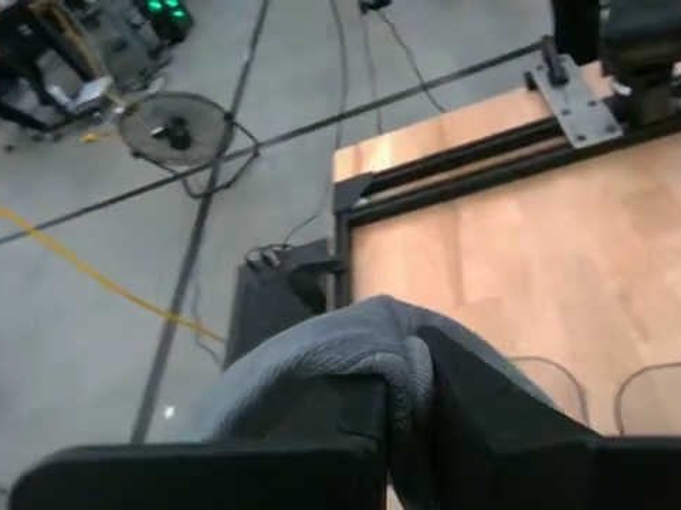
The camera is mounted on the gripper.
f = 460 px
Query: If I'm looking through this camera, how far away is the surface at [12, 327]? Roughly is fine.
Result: 8 ft
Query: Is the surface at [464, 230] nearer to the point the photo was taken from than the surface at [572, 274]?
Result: no
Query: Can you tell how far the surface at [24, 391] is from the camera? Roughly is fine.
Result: 7 ft
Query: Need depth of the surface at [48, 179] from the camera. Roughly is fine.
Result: 12 ft
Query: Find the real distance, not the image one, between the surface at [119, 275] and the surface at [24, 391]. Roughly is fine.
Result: 2 ft
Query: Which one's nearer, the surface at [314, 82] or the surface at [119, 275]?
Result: the surface at [119, 275]
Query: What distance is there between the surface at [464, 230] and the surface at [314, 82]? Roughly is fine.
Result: 9 ft
